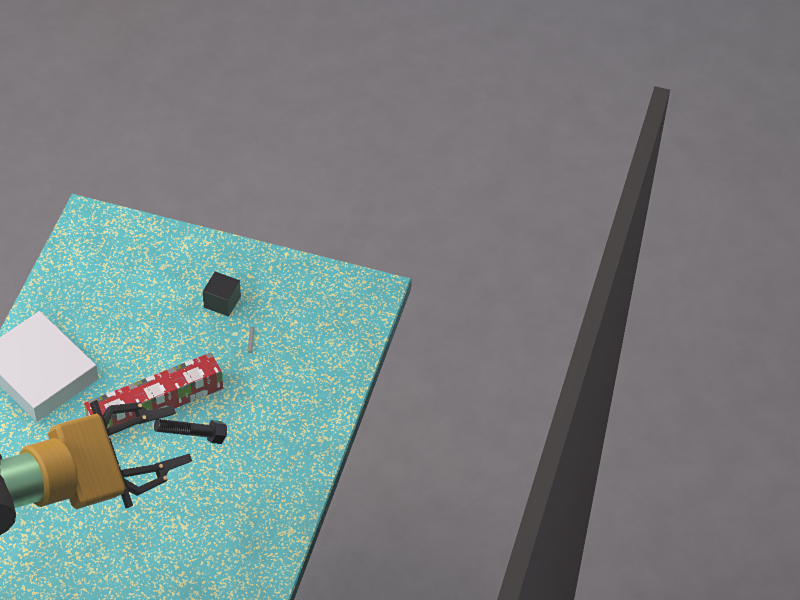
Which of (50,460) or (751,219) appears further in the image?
(751,219)

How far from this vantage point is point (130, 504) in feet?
7.61

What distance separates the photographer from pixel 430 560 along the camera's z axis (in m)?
3.70

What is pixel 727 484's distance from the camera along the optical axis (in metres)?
3.82

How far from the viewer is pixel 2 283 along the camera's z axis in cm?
407.2

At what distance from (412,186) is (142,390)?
161.8cm

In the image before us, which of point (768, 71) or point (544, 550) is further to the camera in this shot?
point (768, 71)

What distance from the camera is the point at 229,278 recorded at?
9.353 feet

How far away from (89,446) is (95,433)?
0.02 metres

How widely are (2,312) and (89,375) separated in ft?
4.33

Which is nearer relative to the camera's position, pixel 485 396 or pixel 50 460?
pixel 50 460

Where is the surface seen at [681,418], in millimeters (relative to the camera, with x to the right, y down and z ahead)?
(548, 230, 3910)

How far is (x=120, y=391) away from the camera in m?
2.72

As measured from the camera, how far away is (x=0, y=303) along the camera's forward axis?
4041 mm

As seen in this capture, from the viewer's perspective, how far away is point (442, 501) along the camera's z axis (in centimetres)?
378.1

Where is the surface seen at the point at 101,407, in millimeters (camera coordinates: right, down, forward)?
(-402, 145, 2706)

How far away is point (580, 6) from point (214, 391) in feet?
6.89
